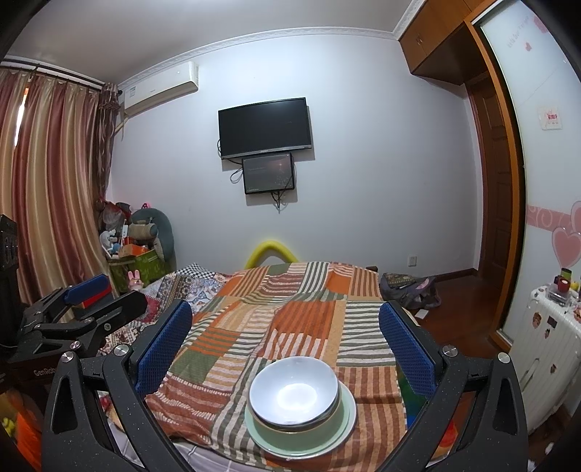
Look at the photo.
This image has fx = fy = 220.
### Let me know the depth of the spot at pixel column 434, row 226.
From the lens, the spot at pixel column 434, row 226 is about 1.72 metres away.

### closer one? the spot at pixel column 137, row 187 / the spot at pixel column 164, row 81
When the spot at pixel column 137, row 187 and the spot at pixel column 164, row 81 are compared by distance to the camera, the closer is the spot at pixel column 164, row 81.

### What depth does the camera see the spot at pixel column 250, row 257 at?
From the viewpoint of this photo, the spot at pixel column 250, row 257 is 1.89 metres away.

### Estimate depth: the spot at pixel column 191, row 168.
In this image, the depth of the spot at pixel column 191, row 168 is roughly 1.77 metres.

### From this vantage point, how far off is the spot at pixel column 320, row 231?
Measured from the camera, the spot at pixel column 320, row 231 is 1.80 metres away.

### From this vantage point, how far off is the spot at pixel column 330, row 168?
The camera depth at the spot at pixel column 330, row 168 is 1.69 metres.

